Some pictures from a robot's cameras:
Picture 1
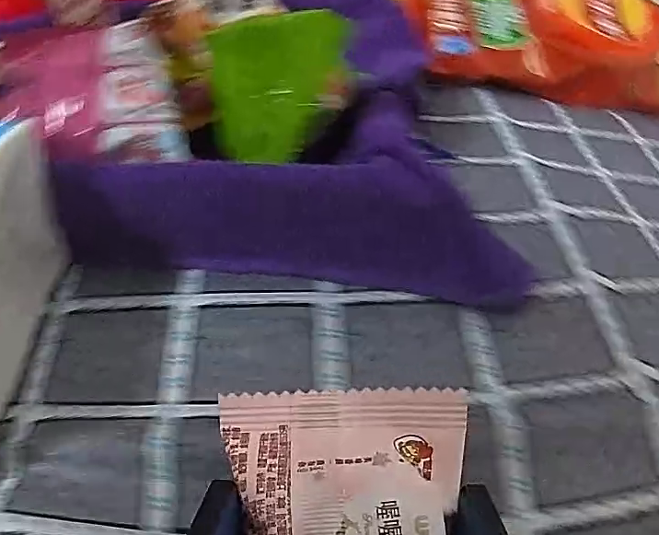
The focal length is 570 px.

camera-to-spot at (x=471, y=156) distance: 231 millimetres
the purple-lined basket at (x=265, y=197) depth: 159 millimetres
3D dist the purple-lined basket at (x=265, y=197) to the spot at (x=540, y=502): 108 millimetres
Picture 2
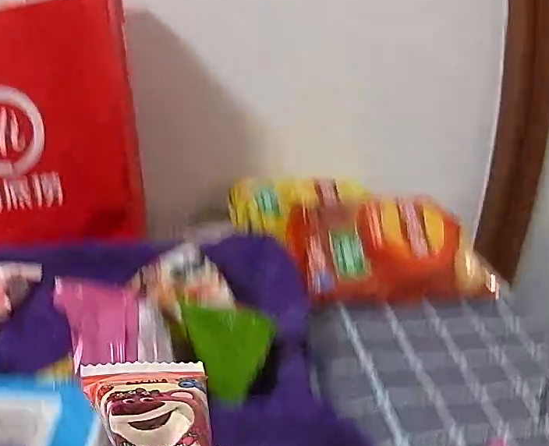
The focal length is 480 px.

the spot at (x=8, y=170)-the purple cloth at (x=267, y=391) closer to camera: The purple cloth at (x=267, y=391)
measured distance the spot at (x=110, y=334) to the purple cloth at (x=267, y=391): 99 millimetres
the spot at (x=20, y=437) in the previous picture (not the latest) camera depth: 127 millimetres
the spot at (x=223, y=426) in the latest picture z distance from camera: 246 millimetres
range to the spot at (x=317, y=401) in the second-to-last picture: 118 millimetres
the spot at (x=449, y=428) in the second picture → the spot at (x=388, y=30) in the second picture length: 428 millimetres
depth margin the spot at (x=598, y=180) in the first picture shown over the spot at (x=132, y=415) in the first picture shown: 93 millimetres
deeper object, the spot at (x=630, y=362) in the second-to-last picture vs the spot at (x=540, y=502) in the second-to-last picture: The spot at (x=630, y=362) in the second-to-last picture
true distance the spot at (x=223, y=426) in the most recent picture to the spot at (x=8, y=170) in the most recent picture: 312 millimetres
